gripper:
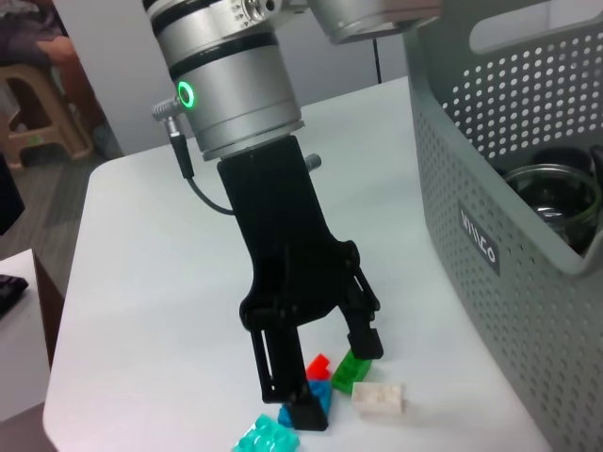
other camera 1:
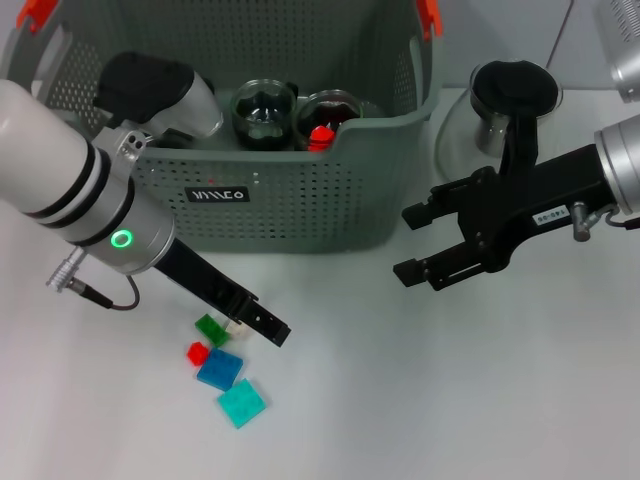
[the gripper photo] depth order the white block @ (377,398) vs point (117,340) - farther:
Point (117,340)
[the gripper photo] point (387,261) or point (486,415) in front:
Point (486,415)
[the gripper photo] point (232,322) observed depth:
0.459 m
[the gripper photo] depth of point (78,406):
0.426 m
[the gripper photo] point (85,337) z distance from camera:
0.483 m
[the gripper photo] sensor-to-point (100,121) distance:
2.511 m
